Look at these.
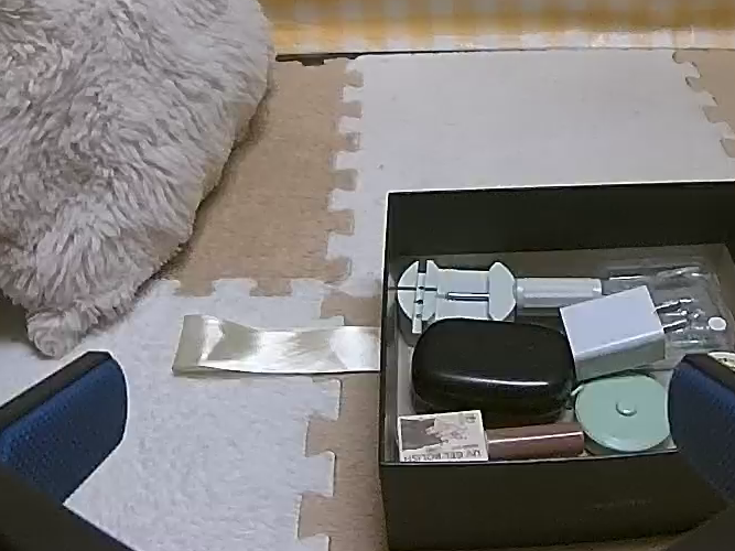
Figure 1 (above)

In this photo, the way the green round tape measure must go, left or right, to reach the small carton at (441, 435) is left.
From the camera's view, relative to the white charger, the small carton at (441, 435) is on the left.
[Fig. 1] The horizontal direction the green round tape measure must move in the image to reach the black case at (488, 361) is left.
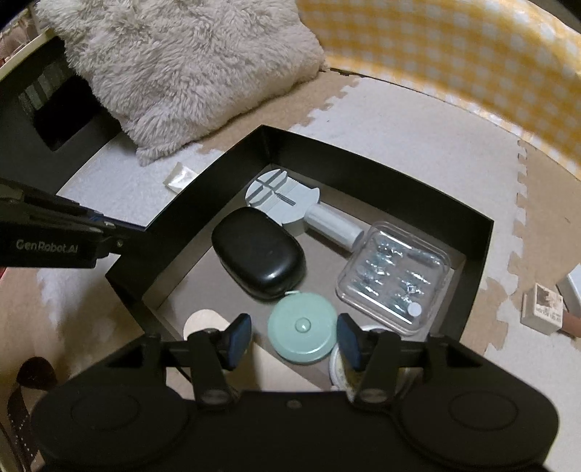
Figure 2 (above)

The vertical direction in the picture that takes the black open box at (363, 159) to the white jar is down.
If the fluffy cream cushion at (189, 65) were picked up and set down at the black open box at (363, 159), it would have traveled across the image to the right.
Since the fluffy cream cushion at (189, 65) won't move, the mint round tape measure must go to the left in the image to meet it.
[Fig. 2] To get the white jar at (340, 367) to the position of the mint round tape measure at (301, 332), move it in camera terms 24 mm left, 18 mm up and 18 mm forward.
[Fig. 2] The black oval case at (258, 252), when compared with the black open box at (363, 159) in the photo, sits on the left.
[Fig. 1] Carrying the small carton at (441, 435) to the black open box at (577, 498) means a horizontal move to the right in the frame.
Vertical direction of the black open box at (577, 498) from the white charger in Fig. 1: down
